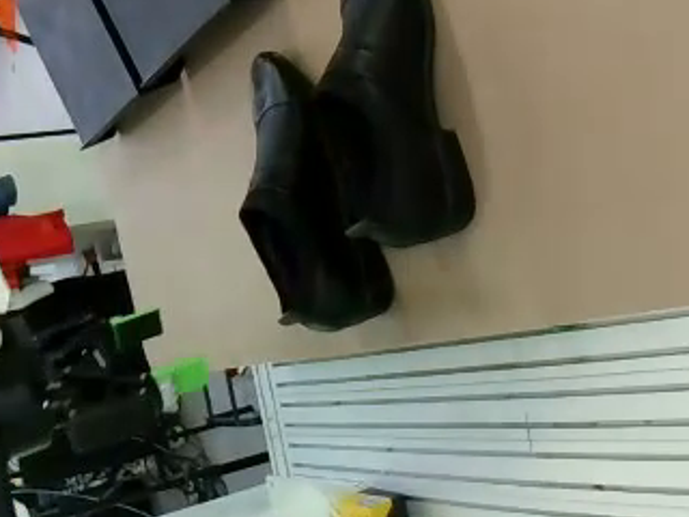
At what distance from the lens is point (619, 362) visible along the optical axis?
665 mm

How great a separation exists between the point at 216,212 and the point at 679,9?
1.988ft

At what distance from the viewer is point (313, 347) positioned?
0.800m

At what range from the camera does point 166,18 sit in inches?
31.06

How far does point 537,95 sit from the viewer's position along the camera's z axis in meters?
0.532

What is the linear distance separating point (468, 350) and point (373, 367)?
0.539 ft

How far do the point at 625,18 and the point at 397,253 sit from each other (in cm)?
29.1

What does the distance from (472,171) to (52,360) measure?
0.339 meters

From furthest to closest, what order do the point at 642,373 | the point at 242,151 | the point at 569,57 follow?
the point at 242,151, the point at 642,373, the point at 569,57

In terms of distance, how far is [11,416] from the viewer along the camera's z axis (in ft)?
1.513

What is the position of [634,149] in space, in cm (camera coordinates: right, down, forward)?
(18.7, -7.2, 47.9)

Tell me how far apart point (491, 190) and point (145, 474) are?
10.146 ft

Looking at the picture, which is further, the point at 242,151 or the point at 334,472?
the point at 334,472

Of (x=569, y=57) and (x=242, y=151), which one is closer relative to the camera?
(x=569, y=57)

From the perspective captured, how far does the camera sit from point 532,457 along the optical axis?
760mm

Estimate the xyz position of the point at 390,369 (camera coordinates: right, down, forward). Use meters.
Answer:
(0.056, 0.130, 0.923)

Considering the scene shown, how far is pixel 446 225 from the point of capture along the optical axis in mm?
582

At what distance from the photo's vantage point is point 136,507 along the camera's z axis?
331.7cm

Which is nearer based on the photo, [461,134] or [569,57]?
[569,57]

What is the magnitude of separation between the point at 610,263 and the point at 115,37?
0.640 meters

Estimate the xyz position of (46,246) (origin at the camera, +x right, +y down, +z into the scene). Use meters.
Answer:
(-0.850, -0.046, 2.137)

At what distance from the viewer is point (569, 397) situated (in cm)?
71.4

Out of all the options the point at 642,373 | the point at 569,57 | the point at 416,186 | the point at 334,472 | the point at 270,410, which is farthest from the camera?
the point at 270,410
